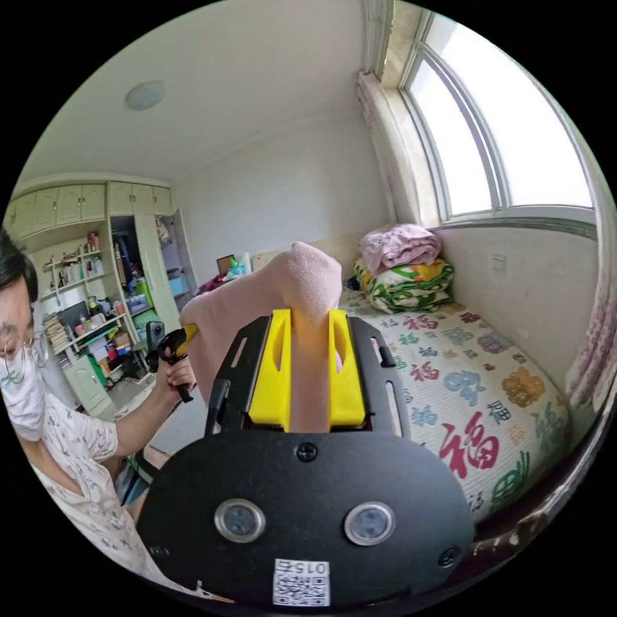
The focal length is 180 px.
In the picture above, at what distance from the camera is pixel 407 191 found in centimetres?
142.3

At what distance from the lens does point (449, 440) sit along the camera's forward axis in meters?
0.382

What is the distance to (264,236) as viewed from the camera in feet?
9.119

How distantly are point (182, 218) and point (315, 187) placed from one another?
2.701 meters

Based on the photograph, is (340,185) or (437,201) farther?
(340,185)

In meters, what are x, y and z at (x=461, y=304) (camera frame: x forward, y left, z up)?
(1.159, -1.258, 0.070)

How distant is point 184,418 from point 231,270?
249.4 centimetres

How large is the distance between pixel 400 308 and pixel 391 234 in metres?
0.638

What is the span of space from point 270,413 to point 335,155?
10.371 feet

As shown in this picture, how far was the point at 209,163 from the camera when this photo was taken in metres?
2.432

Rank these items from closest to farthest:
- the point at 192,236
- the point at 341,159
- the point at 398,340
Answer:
the point at 398,340 < the point at 341,159 < the point at 192,236

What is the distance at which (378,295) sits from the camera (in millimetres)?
1365

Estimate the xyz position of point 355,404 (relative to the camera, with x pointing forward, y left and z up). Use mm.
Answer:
(63, -19, -35)

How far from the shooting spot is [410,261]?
1311 mm

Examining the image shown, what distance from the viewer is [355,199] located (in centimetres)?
231.0

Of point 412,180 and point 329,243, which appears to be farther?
point 329,243

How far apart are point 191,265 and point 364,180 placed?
345.6 cm

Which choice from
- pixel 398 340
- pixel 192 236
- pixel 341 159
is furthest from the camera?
pixel 192 236

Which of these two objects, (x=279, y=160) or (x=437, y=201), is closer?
(x=437, y=201)

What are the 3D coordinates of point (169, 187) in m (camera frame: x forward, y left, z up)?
(2.680, 2.970, 2.691)

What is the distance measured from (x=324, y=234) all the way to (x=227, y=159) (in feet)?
7.577

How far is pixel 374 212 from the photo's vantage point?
232.1 cm

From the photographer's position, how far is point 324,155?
2.129 meters
